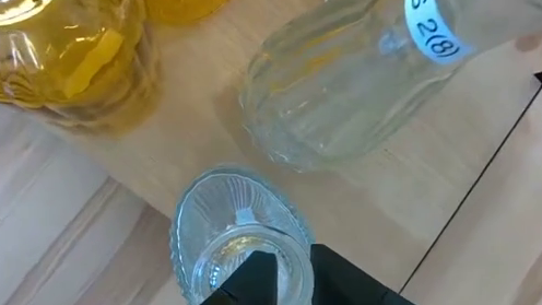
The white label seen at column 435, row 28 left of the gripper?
No.
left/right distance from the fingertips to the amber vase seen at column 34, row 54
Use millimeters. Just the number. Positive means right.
-70
